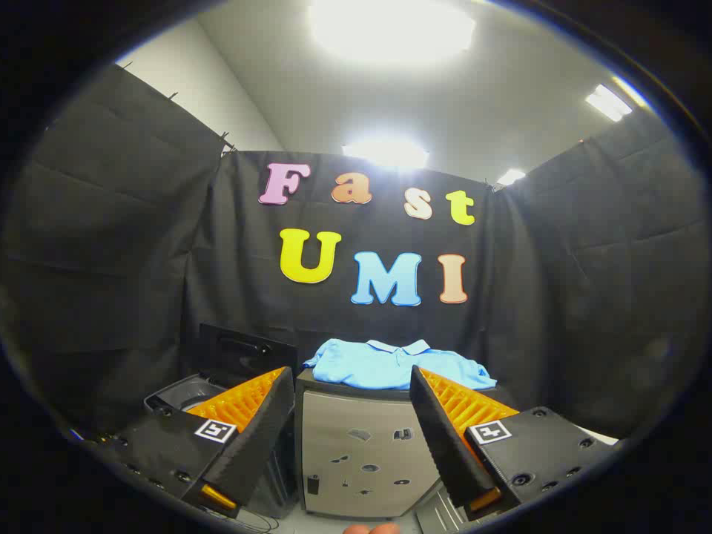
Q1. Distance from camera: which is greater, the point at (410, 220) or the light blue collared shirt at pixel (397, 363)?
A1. point at (410, 220)

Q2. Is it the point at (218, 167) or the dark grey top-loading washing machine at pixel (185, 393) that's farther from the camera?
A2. point at (218, 167)

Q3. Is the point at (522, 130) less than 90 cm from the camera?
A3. no

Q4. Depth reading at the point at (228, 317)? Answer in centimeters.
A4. 102.9

